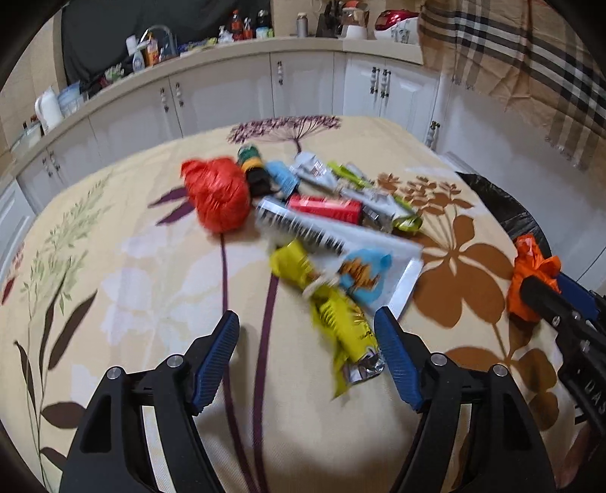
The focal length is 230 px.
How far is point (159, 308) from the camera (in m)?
0.13
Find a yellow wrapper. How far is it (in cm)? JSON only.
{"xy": [341, 319], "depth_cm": 10.7}
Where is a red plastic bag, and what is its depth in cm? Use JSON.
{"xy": [218, 195], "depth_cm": 14.1}
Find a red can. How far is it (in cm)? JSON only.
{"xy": [326, 207], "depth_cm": 14.9}
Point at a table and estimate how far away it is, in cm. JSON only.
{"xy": [114, 266], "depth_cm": 14.9}
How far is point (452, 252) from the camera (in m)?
0.15
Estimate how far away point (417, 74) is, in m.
0.49
